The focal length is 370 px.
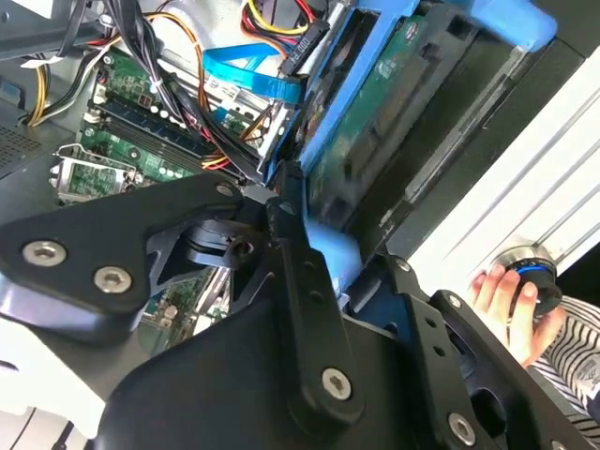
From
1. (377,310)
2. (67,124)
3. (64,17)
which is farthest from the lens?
(67,124)

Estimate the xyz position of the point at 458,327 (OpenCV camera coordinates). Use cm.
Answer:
(4.7, 3.0, 10.7)

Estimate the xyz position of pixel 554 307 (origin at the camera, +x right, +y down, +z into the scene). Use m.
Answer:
(0.281, 0.093, 0.404)

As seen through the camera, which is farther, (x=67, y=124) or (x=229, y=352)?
(x=67, y=124)

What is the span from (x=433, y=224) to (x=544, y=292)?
0.910 feet

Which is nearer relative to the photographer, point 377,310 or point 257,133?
point 377,310

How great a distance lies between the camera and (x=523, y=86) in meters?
0.167

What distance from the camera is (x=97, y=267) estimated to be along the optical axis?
6.6 cm

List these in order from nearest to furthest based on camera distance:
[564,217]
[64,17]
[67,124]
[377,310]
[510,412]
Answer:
[510,412], [377,310], [64,17], [67,124], [564,217]

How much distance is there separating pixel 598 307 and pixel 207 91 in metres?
0.737

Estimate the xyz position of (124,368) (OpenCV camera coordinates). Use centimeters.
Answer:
(-3.0, 2.5, 6.3)

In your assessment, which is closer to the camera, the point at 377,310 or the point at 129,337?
the point at 129,337

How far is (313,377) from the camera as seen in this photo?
62 millimetres

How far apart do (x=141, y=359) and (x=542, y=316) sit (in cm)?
47.1

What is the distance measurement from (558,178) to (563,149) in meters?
0.032

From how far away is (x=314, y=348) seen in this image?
6.8cm

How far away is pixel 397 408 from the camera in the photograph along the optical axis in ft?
0.236

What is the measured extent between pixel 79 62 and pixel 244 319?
0.345 metres

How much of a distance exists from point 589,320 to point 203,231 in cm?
76.3

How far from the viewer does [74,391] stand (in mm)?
59

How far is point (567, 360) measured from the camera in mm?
652

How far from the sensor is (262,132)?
29.3 cm

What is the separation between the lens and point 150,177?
37.1 cm
